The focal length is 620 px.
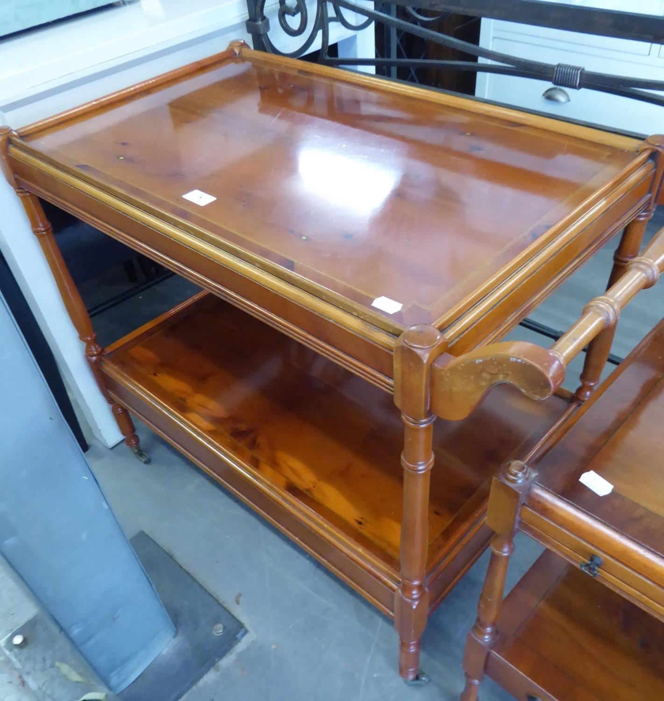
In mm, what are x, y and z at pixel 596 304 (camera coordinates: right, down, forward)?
(292, -51, 688)

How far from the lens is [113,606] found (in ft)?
3.44

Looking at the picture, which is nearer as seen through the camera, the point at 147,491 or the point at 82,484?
the point at 82,484

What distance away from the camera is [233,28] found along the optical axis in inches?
55.2

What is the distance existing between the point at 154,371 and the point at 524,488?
939 millimetres

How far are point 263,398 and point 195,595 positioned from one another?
0.43 m

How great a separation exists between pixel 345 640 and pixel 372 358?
0.73 metres

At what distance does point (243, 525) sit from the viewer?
1.42m

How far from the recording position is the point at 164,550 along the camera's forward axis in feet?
4.53

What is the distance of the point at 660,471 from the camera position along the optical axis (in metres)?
0.75

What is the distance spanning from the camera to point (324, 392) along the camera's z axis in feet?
4.34

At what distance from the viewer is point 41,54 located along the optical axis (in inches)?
47.0

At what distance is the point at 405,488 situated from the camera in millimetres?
813

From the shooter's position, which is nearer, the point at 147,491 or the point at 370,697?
the point at 370,697

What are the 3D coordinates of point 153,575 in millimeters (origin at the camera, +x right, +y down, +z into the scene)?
(-380, 482, 1330)

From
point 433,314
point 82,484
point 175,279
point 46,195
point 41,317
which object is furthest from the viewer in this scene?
point 175,279

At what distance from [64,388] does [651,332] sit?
4.25 ft

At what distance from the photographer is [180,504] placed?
4.84ft

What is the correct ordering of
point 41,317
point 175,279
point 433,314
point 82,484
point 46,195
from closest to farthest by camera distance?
point 433,314 → point 82,484 → point 46,195 → point 41,317 → point 175,279

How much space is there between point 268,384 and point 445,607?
58 centimetres

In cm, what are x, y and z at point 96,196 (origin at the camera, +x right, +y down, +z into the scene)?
(-36, -24, 95)

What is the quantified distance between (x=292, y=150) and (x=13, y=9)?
2.34 ft

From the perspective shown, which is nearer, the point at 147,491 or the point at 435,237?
the point at 435,237
